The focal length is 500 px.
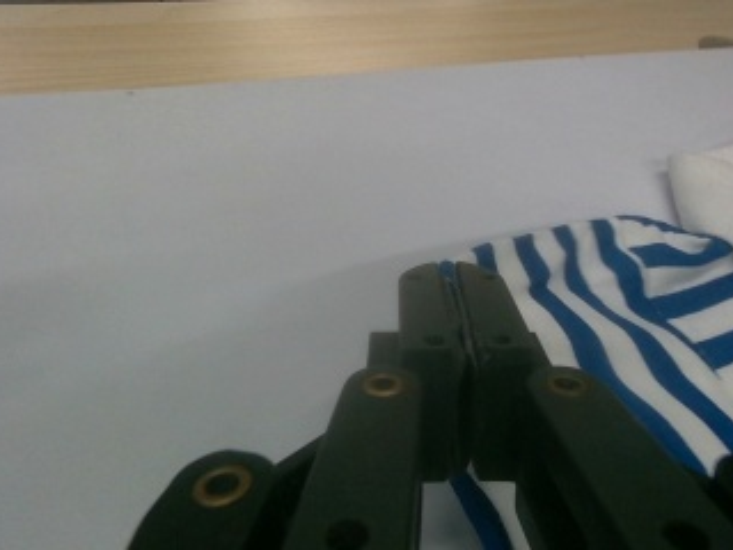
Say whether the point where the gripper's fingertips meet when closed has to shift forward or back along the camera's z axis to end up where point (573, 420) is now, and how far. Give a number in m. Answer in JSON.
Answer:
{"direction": "back", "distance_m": 0.052}

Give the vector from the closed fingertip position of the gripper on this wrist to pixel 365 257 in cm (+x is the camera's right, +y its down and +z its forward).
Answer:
(-1.7, -1.3, 4.0)

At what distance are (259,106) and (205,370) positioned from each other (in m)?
0.104

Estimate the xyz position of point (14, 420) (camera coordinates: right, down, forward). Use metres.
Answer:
(-0.079, 0.033, 0.116)

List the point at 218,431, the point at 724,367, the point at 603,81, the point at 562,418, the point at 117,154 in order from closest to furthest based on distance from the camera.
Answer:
the point at 562,418, the point at 218,431, the point at 724,367, the point at 117,154, the point at 603,81

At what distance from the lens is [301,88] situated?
196mm

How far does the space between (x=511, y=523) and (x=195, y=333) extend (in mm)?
89

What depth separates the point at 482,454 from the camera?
3.05 inches

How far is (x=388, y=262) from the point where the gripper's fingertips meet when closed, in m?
0.043

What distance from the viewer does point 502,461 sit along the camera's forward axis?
0.077m

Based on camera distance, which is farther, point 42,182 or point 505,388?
point 42,182

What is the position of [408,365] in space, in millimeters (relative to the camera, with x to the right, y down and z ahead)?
(7, 14, 76)

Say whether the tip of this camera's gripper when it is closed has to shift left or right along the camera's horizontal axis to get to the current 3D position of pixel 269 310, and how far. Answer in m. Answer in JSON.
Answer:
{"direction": "left", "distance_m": 0.044}

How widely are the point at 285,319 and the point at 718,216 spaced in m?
0.152

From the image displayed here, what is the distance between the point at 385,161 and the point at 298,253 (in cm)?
5.1

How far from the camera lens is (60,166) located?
0.160 metres

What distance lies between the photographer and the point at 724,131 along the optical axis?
0.214 metres

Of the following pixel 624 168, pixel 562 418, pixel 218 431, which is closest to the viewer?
pixel 562 418

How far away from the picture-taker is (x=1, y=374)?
4.79 inches

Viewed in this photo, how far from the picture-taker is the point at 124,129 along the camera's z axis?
17.2cm

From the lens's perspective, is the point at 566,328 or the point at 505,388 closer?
the point at 505,388

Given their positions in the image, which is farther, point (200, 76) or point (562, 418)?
point (200, 76)

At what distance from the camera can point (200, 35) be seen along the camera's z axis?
245mm

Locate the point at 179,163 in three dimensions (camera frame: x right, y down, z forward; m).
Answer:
(-0.061, -0.036, 0.166)

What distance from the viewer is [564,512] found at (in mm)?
59

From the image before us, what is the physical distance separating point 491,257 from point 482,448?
8.8 cm

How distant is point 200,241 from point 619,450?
0.126 metres
